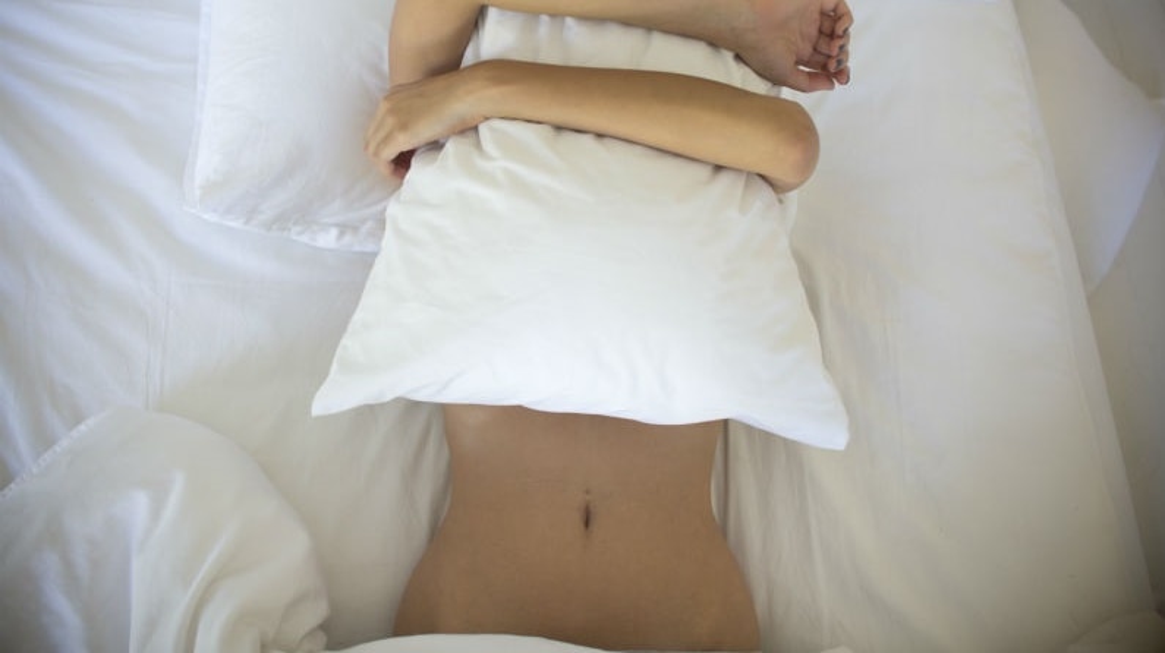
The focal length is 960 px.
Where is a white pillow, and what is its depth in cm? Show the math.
Pixel: (586, 270)
Opposite edges: (389, 234), (806, 305)
Size in pixels = √((806 − 389)² + (305 − 234)²) = 423 px
Real size ≈ 38.0 cm
Distance = focal length × real size / size in pixels = 960 × 38.0 / 423 = 86.2 cm
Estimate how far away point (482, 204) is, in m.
0.863
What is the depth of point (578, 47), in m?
0.940
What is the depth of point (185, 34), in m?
1.203
